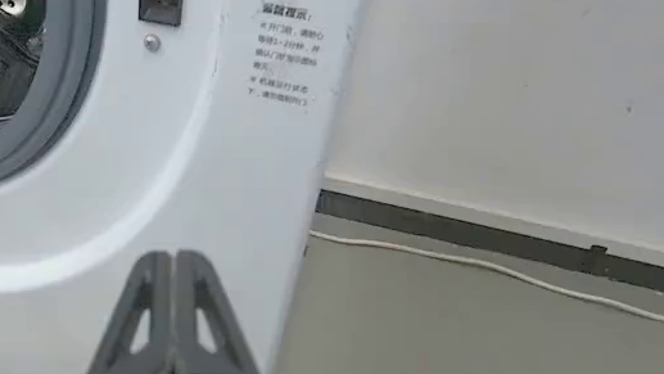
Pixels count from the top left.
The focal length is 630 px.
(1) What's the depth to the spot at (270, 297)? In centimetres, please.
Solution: 38.1 cm
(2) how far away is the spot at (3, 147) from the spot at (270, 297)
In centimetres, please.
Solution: 19.4 cm
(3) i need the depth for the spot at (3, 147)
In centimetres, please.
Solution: 36.5 cm
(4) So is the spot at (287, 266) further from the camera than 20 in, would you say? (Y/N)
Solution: N
